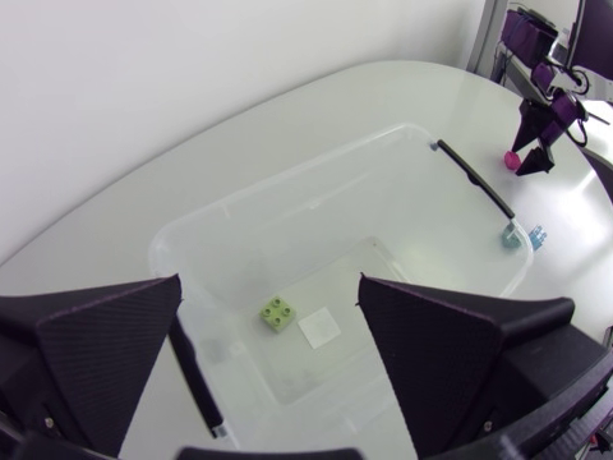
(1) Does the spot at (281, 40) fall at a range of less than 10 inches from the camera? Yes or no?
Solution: no
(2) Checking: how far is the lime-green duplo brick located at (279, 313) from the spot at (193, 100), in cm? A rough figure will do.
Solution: 40
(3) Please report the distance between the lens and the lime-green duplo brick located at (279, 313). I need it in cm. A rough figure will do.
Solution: 33
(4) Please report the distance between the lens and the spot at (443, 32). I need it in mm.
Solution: 865
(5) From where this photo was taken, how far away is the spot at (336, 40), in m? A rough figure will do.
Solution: 0.58
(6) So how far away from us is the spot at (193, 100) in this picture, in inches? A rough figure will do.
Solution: 18
